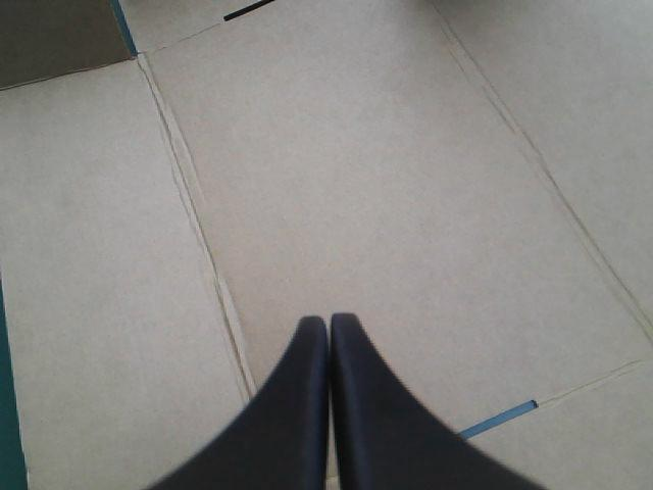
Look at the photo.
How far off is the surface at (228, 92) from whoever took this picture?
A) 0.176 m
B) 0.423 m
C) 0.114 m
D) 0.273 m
B)
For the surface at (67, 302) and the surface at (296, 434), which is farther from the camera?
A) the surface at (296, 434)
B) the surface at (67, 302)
B)
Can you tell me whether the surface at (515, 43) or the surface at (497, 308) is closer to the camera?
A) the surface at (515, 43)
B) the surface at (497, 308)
B)
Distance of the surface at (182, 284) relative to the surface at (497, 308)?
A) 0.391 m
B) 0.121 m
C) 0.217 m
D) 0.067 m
C)
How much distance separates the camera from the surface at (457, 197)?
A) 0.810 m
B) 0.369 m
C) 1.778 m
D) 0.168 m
B)
